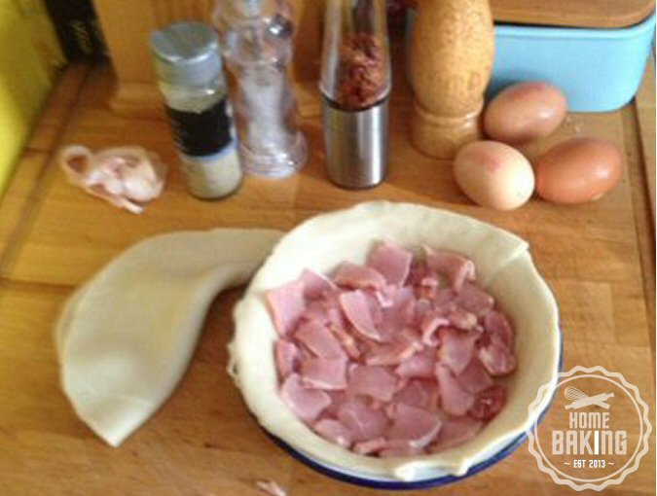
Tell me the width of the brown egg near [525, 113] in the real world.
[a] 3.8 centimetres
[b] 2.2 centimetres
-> [a] 3.8 centimetres
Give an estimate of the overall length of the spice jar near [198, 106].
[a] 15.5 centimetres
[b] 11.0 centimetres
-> [b] 11.0 centimetres
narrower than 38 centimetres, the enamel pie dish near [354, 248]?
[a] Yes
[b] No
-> [a] Yes
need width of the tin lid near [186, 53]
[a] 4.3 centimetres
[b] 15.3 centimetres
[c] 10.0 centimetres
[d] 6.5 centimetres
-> [a] 4.3 centimetres
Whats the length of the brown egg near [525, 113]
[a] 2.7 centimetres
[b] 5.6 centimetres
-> [b] 5.6 centimetres
